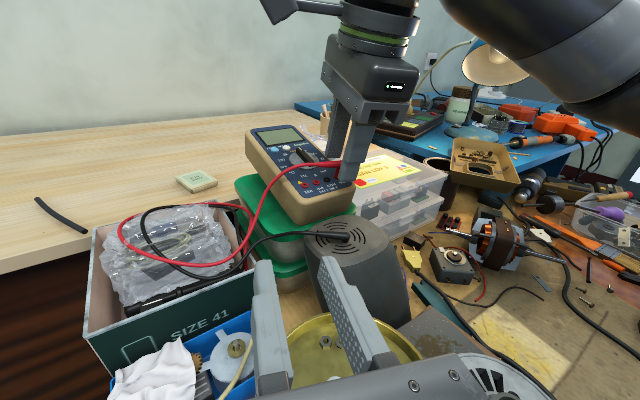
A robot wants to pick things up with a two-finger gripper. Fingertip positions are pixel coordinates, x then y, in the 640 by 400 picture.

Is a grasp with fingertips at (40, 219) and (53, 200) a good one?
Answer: No

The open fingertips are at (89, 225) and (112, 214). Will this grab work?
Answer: No

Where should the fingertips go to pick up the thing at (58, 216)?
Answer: [[43, 221], [68, 212]]

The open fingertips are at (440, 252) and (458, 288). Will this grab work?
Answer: Yes

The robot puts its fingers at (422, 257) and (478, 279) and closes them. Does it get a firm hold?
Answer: Yes

